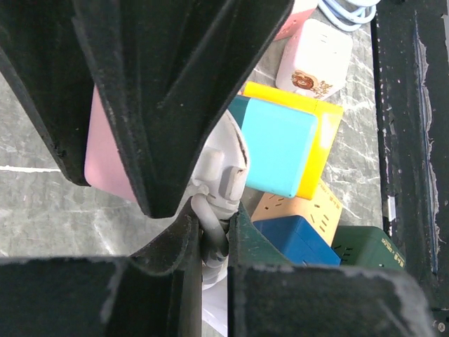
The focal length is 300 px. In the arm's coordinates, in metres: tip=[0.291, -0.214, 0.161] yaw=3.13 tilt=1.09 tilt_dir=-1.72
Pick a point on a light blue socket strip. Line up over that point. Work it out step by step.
Light blue socket strip: at (278, 126)
Spot straight below the gripper: (220, 205)
Offset right in the picture ≈ 0.020 m
Offset up in the picture ≈ 0.033 m
Picture right, in the arm's axes = (cos(yaw), sin(yaw)) = (cos(3.13), sin(3.13)) = (-1.000, 0.012)
Picture up, in the arm's axes = (-sin(yaw), cos(yaw)) = (-0.012, -1.000)
Move = offset right · picture right + offset up · picture up = 0.020 · (-1.000, 0.012) + 0.033 · (-0.012, -1.000) = (-0.020, -0.033) m
New position = tip + move = (0.291, -0.214) + (-0.020, -0.033) = (0.271, -0.247) m
Distance to move = √((-0.020)² + (-0.033)²) = 0.039 m
Lined up already (within 0.02 m)? 0.039 ≥ 0.02, so no
